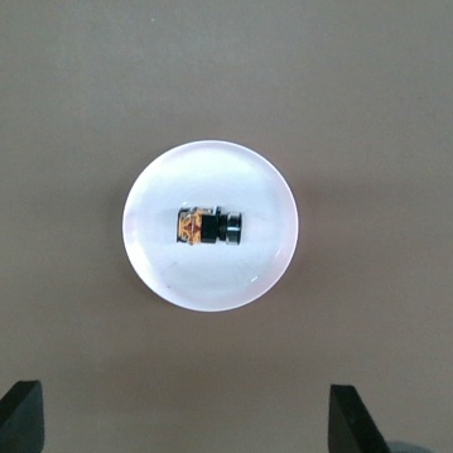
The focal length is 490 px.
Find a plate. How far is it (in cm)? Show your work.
Pixel: (203, 276)
Opposite edges: (123, 225), (298, 225)
Size in pixels = 298 - 123 = 175 px
Actual size ≈ 18.6 cm
Distance from the camera = focal length * actual size / size in pixels = 490 * 18.6 / 175 = 52.1 cm
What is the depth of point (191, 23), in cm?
48.9
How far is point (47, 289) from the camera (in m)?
0.544
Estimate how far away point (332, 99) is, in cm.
50.9
